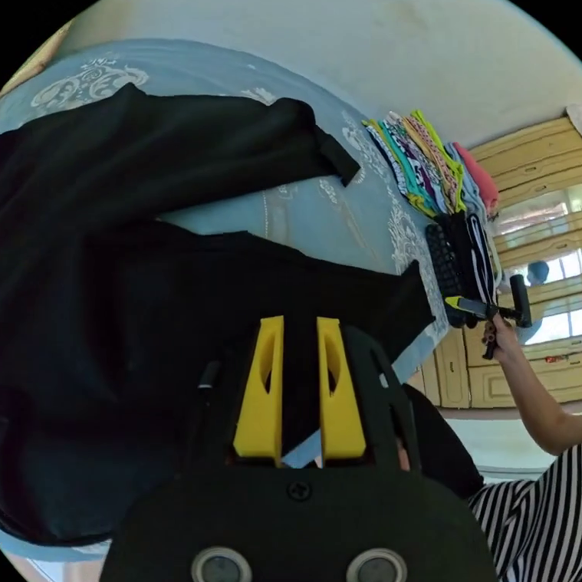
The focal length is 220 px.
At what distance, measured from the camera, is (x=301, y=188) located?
37.1 cm

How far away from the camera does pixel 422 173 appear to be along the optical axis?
623 mm

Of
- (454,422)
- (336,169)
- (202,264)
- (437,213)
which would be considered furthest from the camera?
(454,422)

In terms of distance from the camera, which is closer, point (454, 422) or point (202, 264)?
point (202, 264)

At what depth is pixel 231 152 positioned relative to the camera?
0.929 feet

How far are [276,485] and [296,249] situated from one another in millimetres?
288

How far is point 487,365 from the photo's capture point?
47.07 inches

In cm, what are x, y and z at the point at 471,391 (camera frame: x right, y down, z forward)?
(153.7, 78.2, 129.3)

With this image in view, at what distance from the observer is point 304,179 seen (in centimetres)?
37.7

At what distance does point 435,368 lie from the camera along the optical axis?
60.13 inches

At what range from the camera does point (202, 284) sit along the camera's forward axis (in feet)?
0.709

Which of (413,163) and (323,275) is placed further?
(413,163)

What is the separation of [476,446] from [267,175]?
2438 mm

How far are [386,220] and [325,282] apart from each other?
13.68 inches

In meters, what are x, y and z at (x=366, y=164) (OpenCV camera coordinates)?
(0.229, -0.403, 0.598)

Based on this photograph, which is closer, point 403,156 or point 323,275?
point 323,275

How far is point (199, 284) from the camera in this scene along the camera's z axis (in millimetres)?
214

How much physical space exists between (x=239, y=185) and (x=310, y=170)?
17.1cm

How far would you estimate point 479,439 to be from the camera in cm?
113.5

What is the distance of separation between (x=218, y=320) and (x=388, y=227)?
500 mm

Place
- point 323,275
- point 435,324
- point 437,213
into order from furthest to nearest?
point 437,213 → point 435,324 → point 323,275

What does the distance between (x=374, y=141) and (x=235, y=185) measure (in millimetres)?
778

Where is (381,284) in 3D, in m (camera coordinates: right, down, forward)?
(0.181, -0.018, 0.413)
